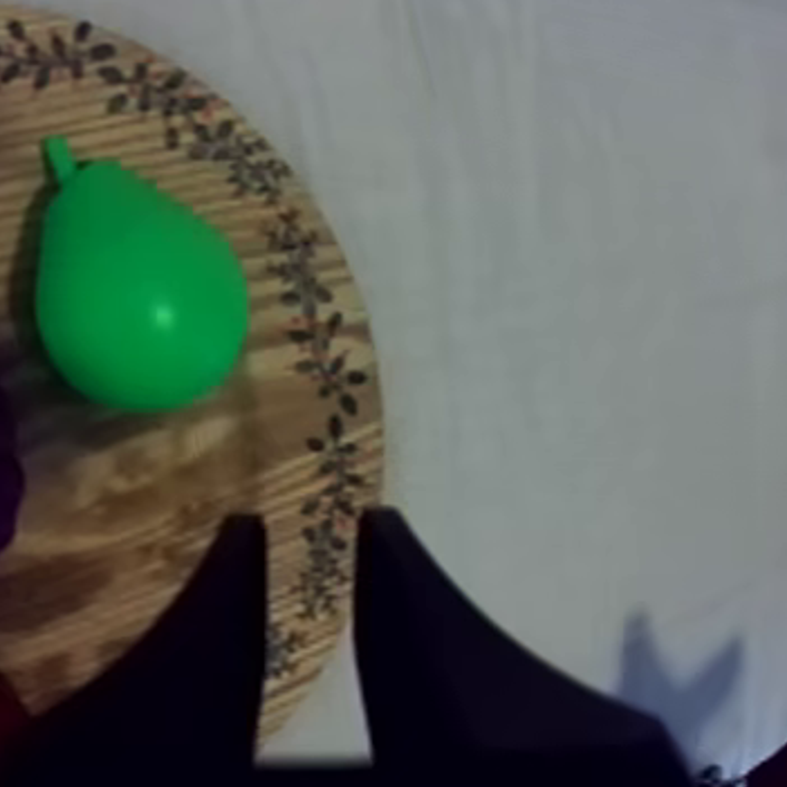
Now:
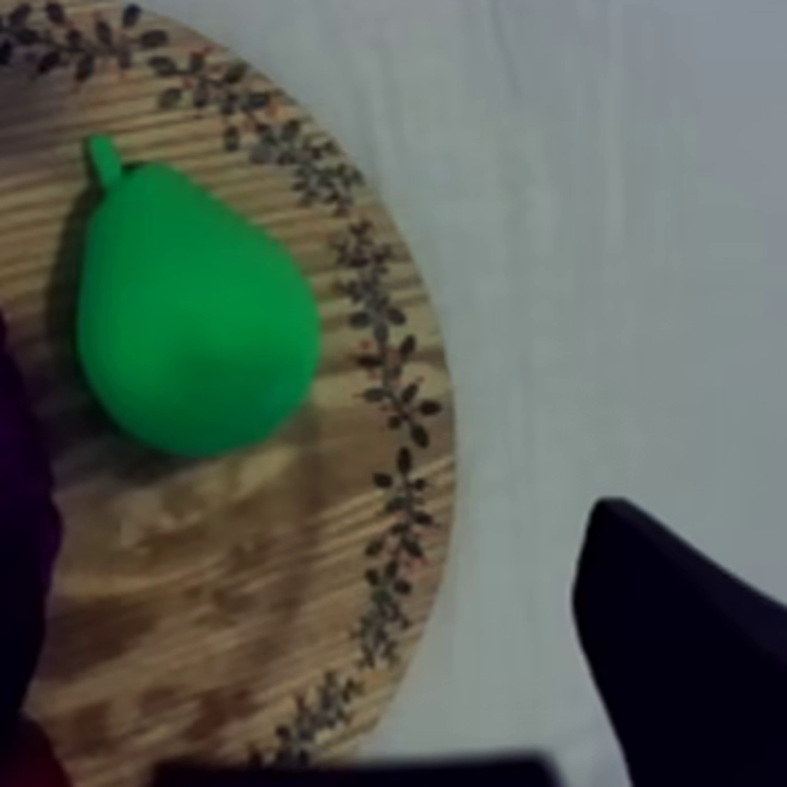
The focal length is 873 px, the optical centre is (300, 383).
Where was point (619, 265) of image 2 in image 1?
[538, 249]
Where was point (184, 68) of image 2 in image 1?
[130, 76]
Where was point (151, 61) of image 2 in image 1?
[100, 71]
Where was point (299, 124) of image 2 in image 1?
[232, 124]
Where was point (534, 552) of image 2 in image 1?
[464, 516]
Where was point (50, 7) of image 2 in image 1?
[12, 25]
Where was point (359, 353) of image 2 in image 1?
[291, 328]
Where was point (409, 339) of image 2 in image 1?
[335, 315]
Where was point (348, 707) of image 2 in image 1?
[292, 657]
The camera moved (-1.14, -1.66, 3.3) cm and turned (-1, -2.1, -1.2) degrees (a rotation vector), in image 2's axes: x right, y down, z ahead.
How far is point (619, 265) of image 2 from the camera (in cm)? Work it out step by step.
Same point in image 1: (538, 249)
Lens distortion: too large to triangulate
Depth by eye ≈ 36.6 cm
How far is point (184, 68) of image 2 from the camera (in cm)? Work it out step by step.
Same point in image 1: (130, 76)
Lens distortion: too large to triangulate
Depth by eye ≈ 27.9 cm
